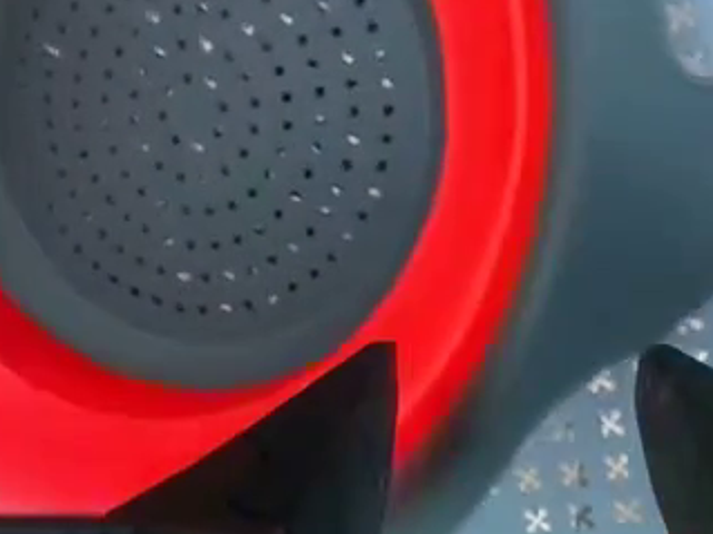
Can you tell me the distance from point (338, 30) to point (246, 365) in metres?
0.081

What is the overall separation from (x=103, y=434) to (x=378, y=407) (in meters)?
0.100

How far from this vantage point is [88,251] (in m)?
0.193

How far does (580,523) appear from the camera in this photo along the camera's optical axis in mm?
175

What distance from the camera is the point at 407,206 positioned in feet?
0.534

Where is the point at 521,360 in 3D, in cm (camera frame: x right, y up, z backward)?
(2.4, -1.4, -10.4)

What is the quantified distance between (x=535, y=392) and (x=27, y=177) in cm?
14.7

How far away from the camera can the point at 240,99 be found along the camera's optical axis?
17.1cm

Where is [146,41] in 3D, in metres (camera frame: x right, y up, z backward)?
(-0.048, 0.053, -0.177)

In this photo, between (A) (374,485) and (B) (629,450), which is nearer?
(A) (374,485)

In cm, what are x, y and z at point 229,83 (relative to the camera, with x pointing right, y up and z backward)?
(-2.8, 4.2, -17.1)

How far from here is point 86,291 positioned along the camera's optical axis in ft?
0.639

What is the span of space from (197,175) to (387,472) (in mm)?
103

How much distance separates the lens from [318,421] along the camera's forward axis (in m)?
0.079

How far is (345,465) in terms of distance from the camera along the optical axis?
76mm

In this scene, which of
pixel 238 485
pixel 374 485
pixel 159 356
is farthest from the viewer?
pixel 159 356

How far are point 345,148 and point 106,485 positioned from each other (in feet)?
0.286

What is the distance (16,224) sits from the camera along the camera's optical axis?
0.650 ft

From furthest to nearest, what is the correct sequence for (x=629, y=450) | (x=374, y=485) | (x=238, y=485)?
1. (x=629, y=450)
2. (x=374, y=485)
3. (x=238, y=485)

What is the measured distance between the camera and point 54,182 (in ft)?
0.632

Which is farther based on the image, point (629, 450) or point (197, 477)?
point (629, 450)

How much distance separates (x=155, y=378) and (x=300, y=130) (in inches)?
2.80

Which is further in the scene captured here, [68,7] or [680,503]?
[68,7]
